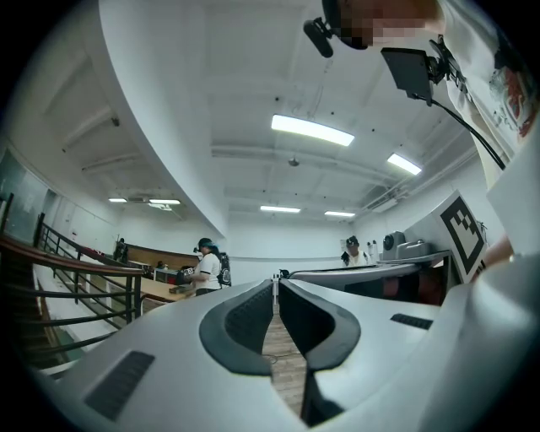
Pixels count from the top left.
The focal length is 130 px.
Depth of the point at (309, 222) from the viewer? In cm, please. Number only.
528.3
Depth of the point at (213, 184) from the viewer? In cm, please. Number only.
286.2
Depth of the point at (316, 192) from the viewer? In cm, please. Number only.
407.9
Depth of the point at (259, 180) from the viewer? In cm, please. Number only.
356.7
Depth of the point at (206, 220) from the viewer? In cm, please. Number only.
281.7
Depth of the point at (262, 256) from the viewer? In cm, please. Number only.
460.1
